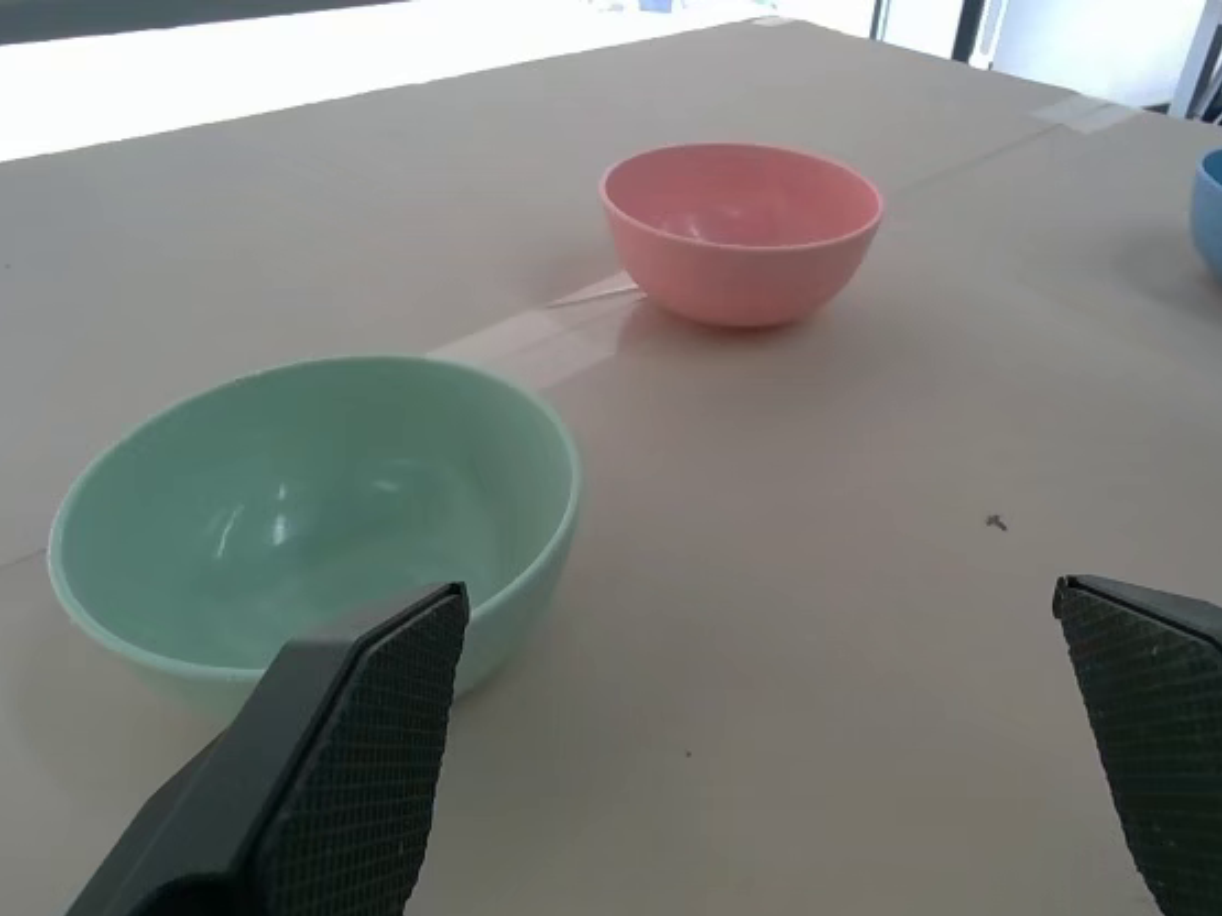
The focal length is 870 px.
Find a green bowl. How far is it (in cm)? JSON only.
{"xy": [300, 494], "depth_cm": 27.8}
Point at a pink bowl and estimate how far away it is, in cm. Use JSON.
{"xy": [765, 254], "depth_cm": 36.1}
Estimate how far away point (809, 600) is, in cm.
28.1
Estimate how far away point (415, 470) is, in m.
0.285
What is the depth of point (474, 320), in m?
0.411
